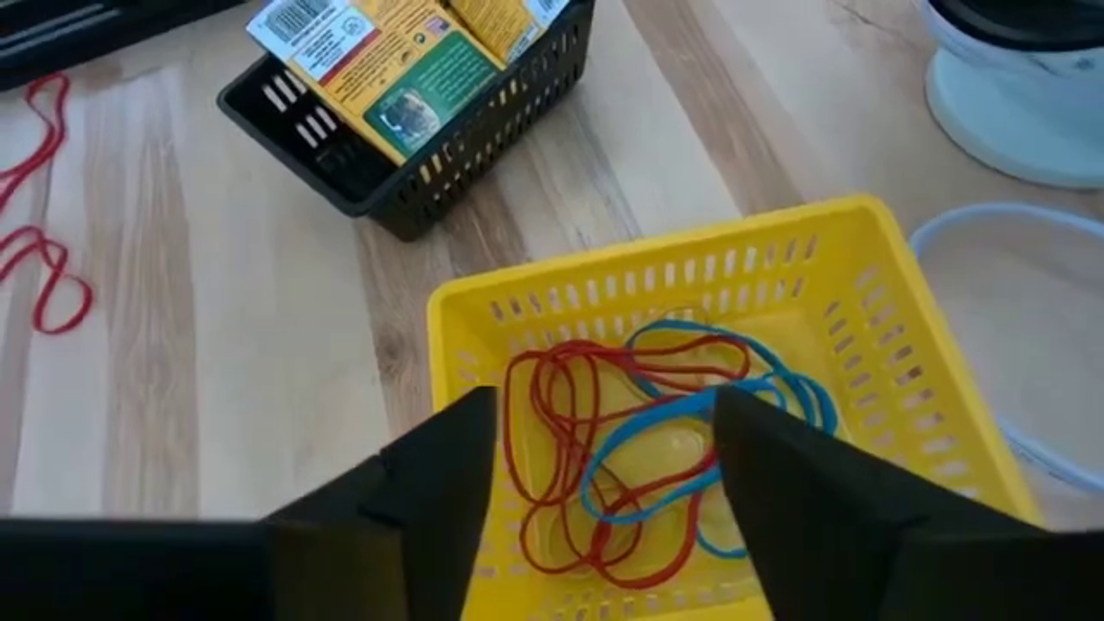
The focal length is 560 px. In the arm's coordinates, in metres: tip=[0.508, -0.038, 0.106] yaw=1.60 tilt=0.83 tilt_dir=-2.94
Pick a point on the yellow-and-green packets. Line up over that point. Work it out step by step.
Yellow-and-green packets: at (406, 52)
Where the gripper would land: (632, 490)
Offset right in the picture ≈ -0.090 m
Offset up in the picture ≈ 0.185 m
Picture right, in the arm's axes = (cos(yaw), sin(yaw)) = (cos(1.60), sin(1.60)) = (-0.029, 1.000)
Picture up, in the arm's axes = (-sin(yaw), cos(yaw)) = (-1.000, -0.029)
Move = offset right · picture right + offset up · picture up = -0.090 · (-0.029, 1.000) + 0.185 · (-1.000, -0.029) = (-0.182, -0.095) m
New position = tip + move = (0.508, -0.038) + (-0.182, -0.095) = (0.326, -0.133) m
Distance to move = √((-0.182)² + (-0.095)²) = 0.205 m
Lined up before the move (within 0.02 m)? 0.205 ≥ 0.02, so no
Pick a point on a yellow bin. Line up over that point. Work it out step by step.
Yellow bin: at (690, 414)
Where the gripper would land: (632, 490)
Offset right in the picture ≈ 0.023 m
Offset up in the picture ≈ 0.026 m
Picture right, in the arm's axes = (cos(yaw), sin(yaw)) = (cos(1.60), sin(1.60)) = (-0.029, 1.000)
Picture up, in the arm's axes = (-sin(yaw), cos(yaw)) = (-1.000, -0.029)
Move = offset right · picture right + offset up · picture up = 0.023 · (-0.029, 1.000) + 0.026 · (-1.000, -0.029) = (-0.027, 0.022) m
New position = tip + move = (0.508, -0.038) + (-0.027, 0.022) = (0.481, -0.016) m
Distance to move = √((-0.027)² + 0.022²) = 0.035 m
Lined up before the move (within 0.02 m)? 0.035 ≥ 0.02, so no
